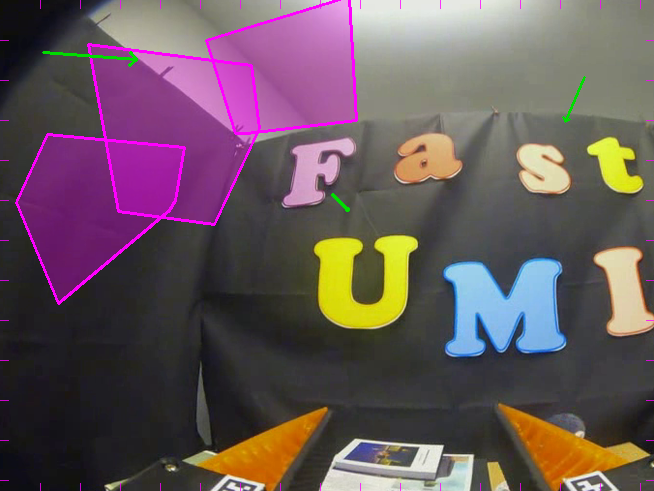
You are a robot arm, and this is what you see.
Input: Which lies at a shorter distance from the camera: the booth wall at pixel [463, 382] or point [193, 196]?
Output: booth wall at pixel [463, 382]
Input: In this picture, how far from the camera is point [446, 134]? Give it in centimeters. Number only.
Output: 105.9
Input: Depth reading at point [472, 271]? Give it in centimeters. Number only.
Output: 83.0
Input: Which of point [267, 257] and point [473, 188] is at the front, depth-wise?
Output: point [473, 188]
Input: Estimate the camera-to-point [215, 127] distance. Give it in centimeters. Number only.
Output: 128.8
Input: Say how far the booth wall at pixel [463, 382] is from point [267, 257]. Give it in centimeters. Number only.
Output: 81.3
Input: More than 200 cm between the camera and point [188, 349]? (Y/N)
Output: N
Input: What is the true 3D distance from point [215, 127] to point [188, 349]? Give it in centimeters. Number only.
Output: 104.2
